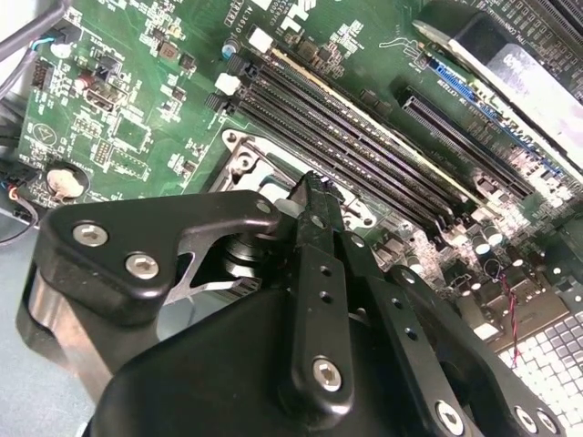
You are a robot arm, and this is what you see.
Euclidean the socket located at x=244, y=163–the spot at pixel x=72, y=165 (cm): 10.1
camera-to-socket located at x=244, y=163 distance (cm): 19.2
real distance the spot at pixel x=165, y=26 to the spot at pixel x=111, y=153 (cm): 7.7
the spot at pixel x=330, y=118 camera distance (cm): 17.9
camera-to-spot at pixel x=165, y=26 distance (cm): 16.1
